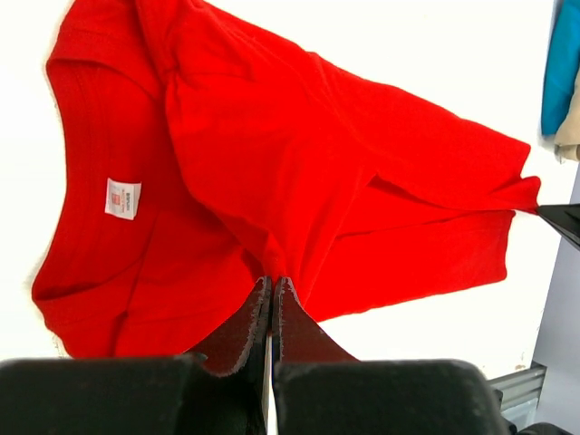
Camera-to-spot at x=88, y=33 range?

22.2 centimeters.

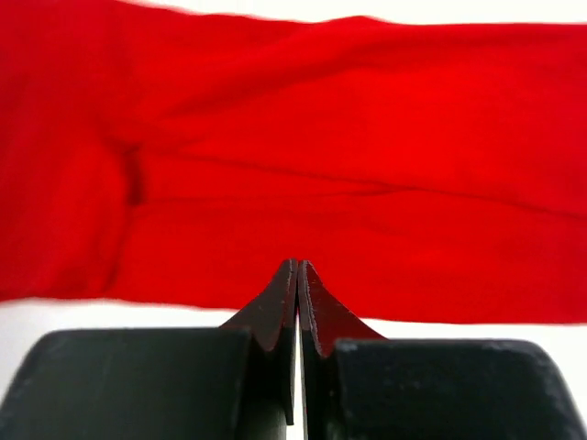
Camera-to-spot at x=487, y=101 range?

27.3 centimeters.

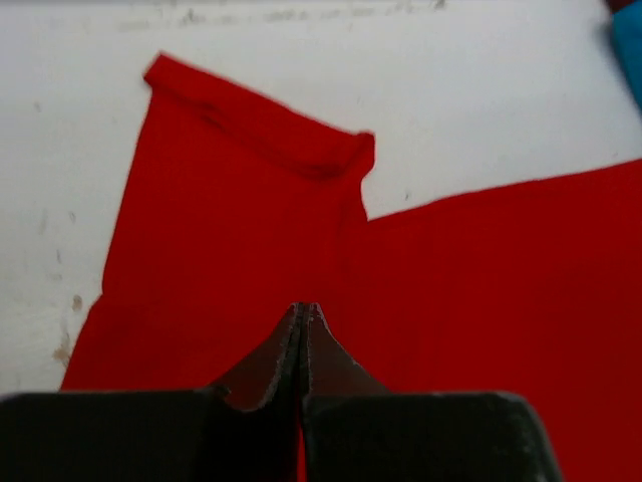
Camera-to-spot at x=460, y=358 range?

30.5 centimeters.

